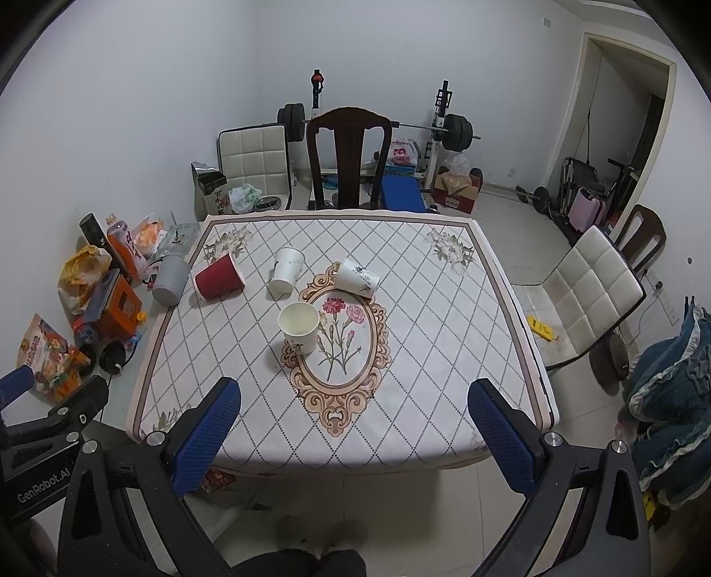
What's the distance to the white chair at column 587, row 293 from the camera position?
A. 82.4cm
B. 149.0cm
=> A
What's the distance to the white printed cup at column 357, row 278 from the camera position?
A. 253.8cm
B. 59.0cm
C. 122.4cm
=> B
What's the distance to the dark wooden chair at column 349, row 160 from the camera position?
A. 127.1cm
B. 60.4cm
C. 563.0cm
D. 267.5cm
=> A
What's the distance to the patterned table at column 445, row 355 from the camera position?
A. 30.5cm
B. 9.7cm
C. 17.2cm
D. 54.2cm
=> D
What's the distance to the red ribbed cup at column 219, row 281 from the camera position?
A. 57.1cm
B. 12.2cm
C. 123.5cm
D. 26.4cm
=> A
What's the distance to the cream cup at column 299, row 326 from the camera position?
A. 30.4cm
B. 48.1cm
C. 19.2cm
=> B
